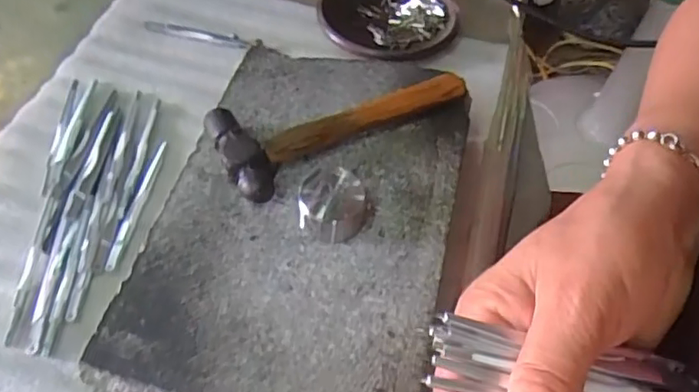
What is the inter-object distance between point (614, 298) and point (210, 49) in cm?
37.5

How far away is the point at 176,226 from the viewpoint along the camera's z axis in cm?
31.1

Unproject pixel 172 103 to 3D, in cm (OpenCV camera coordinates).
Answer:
(-13.1, -6.8, 44.1)

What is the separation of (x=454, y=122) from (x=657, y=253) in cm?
17.1

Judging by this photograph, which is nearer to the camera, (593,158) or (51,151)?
(51,151)

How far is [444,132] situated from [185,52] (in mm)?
233

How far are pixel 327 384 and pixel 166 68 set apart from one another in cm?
30.0

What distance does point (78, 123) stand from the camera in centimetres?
41.8

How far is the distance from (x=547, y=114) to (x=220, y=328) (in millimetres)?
1021

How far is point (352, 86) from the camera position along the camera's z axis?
0.38m

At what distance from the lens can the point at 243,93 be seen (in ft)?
1.21

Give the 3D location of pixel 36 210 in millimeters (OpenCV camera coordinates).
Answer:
(-199, 9, 379)

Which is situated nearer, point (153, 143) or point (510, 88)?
point (153, 143)

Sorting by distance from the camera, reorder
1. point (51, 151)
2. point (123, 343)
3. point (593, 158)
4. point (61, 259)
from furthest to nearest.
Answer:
point (593, 158) → point (51, 151) → point (61, 259) → point (123, 343)

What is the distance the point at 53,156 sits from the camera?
1.314 feet

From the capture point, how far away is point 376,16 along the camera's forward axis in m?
0.51

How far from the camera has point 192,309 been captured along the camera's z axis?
11.20 inches

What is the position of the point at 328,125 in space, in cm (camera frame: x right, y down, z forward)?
(-1.2, -4.0, 33.9)

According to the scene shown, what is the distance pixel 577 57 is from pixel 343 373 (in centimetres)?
122.7

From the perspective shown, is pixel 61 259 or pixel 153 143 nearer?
pixel 61 259

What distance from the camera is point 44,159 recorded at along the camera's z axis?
0.40m

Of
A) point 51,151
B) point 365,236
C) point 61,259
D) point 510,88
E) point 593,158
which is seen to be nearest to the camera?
point 365,236

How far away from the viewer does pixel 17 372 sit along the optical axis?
31.6 cm
